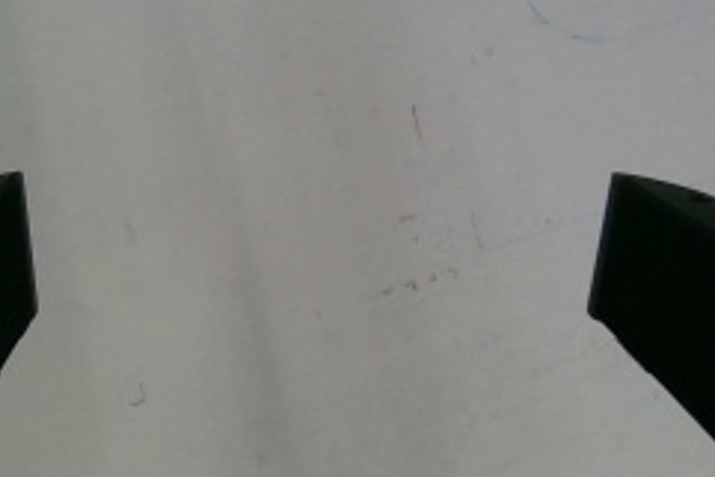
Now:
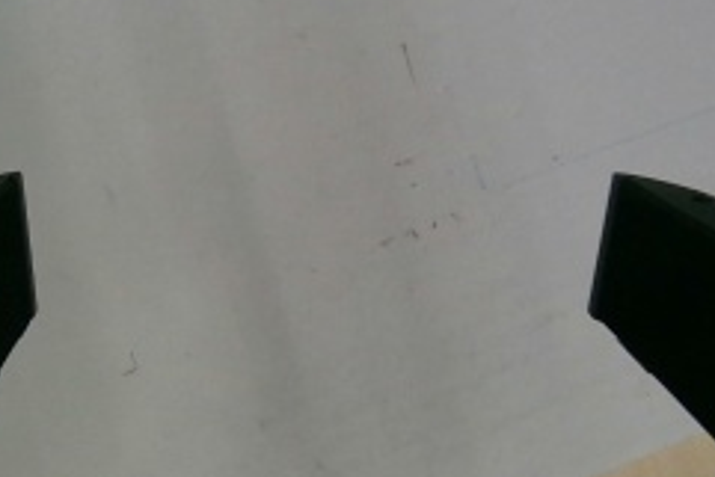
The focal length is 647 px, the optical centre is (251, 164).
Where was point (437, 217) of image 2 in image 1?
[436, 271]
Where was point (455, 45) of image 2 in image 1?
[461, 111]
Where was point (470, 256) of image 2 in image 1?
[464, 309]
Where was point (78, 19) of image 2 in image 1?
[111, 63]
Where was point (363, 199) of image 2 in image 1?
[368, 250]
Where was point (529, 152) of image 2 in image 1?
[525, 215]
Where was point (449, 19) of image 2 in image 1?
[457, 85]
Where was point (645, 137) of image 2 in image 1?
hidden
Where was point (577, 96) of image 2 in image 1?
[571, 165]
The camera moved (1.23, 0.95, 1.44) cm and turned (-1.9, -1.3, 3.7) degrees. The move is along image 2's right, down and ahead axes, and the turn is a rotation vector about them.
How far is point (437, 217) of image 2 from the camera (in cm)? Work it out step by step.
Same point in image 1: (436, 271)
Lens distortion: small
Without the rotation = (436, 271) rotated by (1.9, 1.3, -3.7) degrees = (457, 237)
Disparity in x = 457 − 437 = 20 px
Pixels from centre = 457 − 251 = 206 px
Depth = (focal length × move right − pixels from centre × move ahead) ÷ disparity = (647 × 1.23 − 206 × 1.44) ÷ 20 = (795.81 − 296.64) ÷ 20 = 499.17 ÷ 20 = 25.0 cm
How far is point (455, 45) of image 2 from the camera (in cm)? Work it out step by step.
Same point in image 1: (461, 111)
Lens distortion: small
Without the rotation = (461, 111) rotated by (1.9, 1.3, -3.7) degrees = (474, 75)
Disparity in y = 75 − 45 = 30 px
Pixels from centre = 75 − 164 = -89 px
Depth = (focal length × move down − pixels from centre × move ahead) ÷ disparity = (647 × 0.95 − (-89) × 1.44) ÷ 30 = (614.65 − (-128.16)) ÷ 30 = 742.81 ÷ 30 = 24.8 cm
